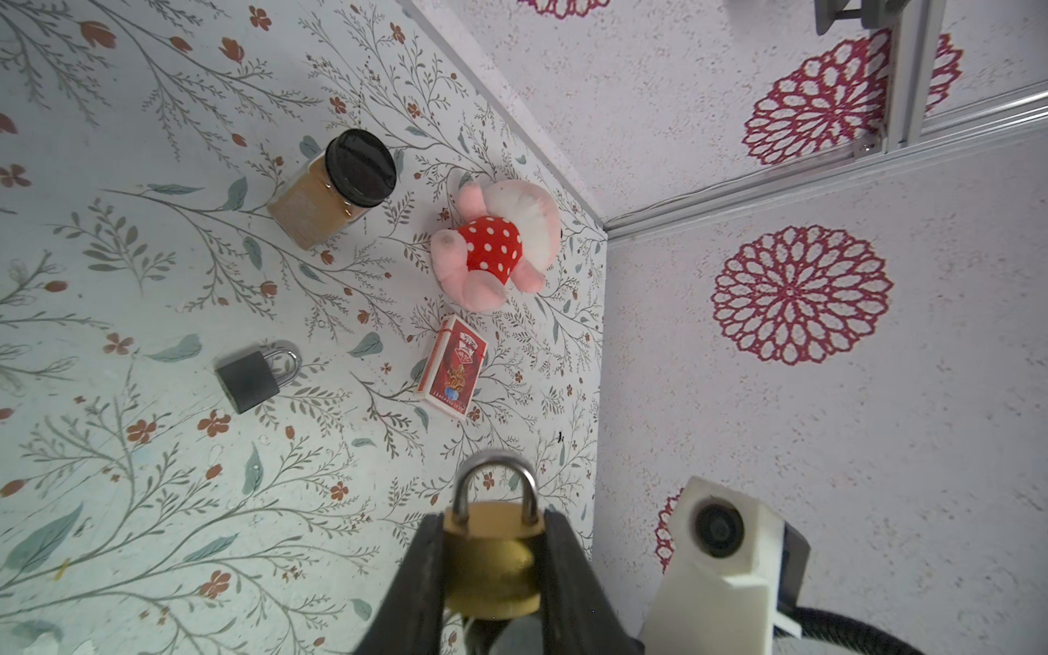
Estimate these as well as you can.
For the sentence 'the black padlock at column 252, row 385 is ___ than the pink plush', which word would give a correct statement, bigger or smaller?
smaller
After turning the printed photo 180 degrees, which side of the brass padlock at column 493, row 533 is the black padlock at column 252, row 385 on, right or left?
right
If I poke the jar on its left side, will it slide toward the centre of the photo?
yes
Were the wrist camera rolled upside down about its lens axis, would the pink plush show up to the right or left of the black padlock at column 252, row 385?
left
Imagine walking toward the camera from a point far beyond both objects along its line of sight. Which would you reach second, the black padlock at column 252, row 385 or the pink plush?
the black padlock
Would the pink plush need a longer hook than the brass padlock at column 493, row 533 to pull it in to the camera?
yes
